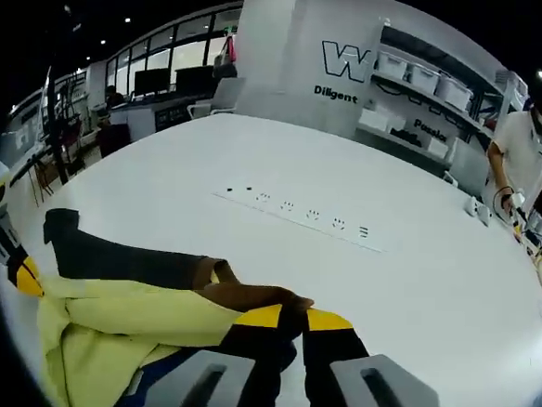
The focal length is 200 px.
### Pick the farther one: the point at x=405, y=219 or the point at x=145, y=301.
point at x=405, y=219

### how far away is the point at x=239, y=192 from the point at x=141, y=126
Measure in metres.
2.055

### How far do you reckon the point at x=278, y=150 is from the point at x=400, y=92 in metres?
2.241

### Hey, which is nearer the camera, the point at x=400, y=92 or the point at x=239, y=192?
point at x=239, y=192

